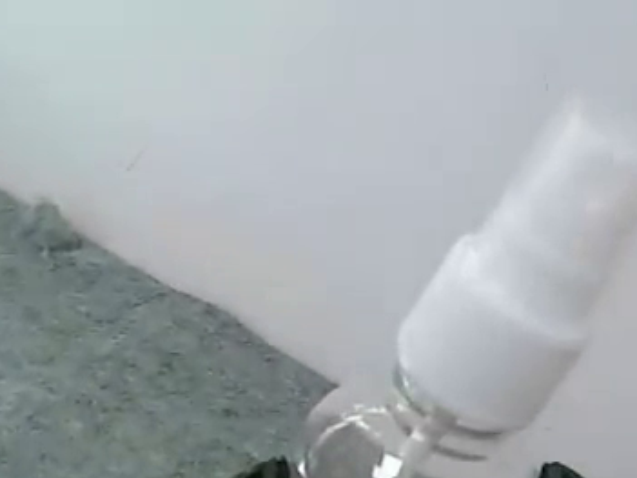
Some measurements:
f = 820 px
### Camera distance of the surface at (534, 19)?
About 265 mm.

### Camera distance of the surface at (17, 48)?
About 404 mm.

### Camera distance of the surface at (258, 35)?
About 325 mm.

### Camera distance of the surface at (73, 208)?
About 424 mm.

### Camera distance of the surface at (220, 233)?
About 377 mm.

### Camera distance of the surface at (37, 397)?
About 317 mm.

